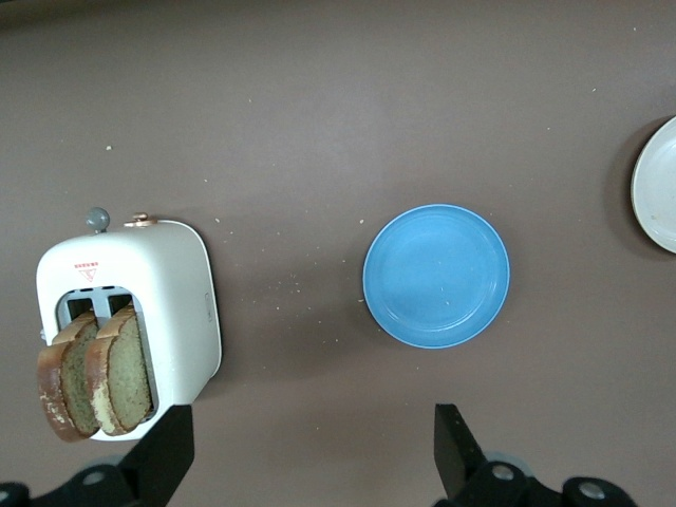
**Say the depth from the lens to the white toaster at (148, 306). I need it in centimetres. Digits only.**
41.0

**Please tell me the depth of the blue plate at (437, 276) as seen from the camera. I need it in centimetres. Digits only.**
56.7

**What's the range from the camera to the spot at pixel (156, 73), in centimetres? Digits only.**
52.3

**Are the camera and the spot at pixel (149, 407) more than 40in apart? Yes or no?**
No

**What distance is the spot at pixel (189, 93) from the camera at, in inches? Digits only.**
20.8

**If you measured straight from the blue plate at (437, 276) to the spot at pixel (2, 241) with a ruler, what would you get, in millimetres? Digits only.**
600

